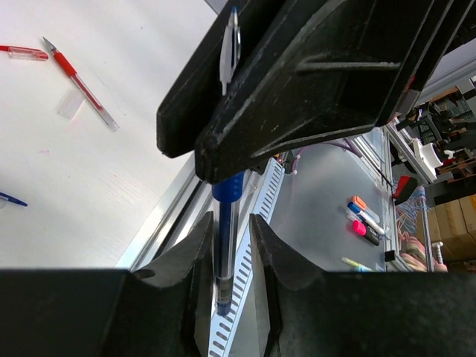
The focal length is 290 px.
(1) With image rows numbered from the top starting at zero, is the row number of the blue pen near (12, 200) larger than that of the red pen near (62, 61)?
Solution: yes
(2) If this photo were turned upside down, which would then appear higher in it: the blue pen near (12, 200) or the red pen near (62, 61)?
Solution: the blue pen
